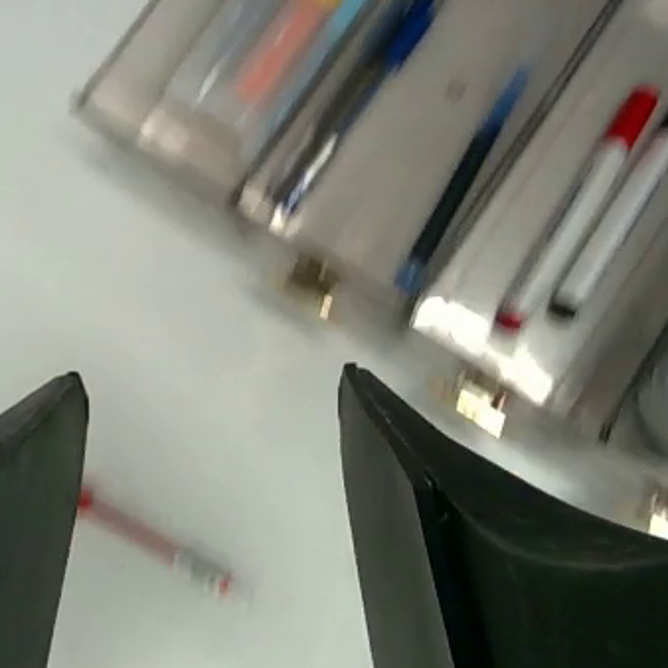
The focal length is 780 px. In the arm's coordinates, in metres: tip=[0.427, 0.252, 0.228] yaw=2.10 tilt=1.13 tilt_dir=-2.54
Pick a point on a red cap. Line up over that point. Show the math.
Red cap: at (637, 111)
Going straight down, the gripper lands at: (296, 442)
Error right in the picture ≈ 0.151 m
Error up in the picture ≈ 0.134 m
Picture right, in the arm's axes = (cos(yaw), sin(yaw)) = (cos(2.10), sin(2.10)) = (-0.505, 0.863)
Picture up, in the arm's axes = (-sin(yaw), cos(yaw)) = (-0.863, -0.505)
Move = error right × picture right + error up × picture up = 0.151 × (-0.505, 0.863) + 0.134 × (-0.863, -0.505) = (-0.192, 0.063) m
Goal = tip + move = (0.427, 0.252) + (-0.192, 0.063) = (0.235, 0.315) m
Distance to move = √((-0.192)² + 0.063²) = 0.202 m
Already lined up (within 0.02 m)? 0.202 ≥ 0.02, so no
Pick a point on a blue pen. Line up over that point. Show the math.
Blue pen: at (408, 28)
Going straight down, the gripper lands at: (296, 442)
Error right in the picture ≈ 0.057 m
Error up in the picture ≈ 0.181 m
Picture right, in the arm's axes = (cos(yaw), sin(yaw)) = (cos(2.10), sin(2.10)) = (-0.505, 0.863)
Picture up, in the arm's axes = (-sin(yaw), cos(yaw)) = (-0.863, -0.505)
Move = error right × picture right + error up × picture up = 0.057 × (-0.505, 0.863) + 0.181 × (-0.863, -0.505) = (-0.185, -0.042) m
Goal = tip + move = (0.427, 0.252) + (-0.185, -0.042) = (0.242, 0.210) m
Distance to move = √((-0.185)² + (-0.042)²) = 0.190 m
Already lined up (within 0.02 m)? 0.190 ≥ 0.02, so no
